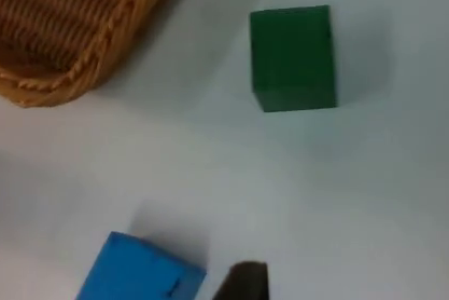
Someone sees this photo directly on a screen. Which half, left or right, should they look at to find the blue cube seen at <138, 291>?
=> left
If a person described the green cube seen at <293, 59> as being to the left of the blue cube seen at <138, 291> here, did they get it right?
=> no
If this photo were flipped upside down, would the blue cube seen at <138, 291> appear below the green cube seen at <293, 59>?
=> no
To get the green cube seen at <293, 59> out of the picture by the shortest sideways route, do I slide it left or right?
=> right
